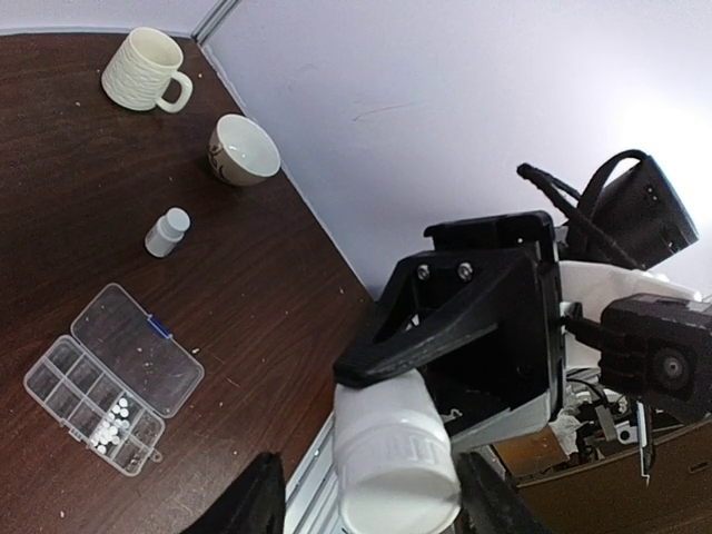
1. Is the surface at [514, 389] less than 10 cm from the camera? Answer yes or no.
No
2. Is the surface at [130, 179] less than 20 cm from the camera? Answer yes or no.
No
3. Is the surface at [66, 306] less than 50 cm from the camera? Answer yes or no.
Yes
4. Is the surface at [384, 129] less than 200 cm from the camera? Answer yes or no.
Yes
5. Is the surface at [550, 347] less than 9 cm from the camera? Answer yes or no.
No
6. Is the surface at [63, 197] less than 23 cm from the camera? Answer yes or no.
No
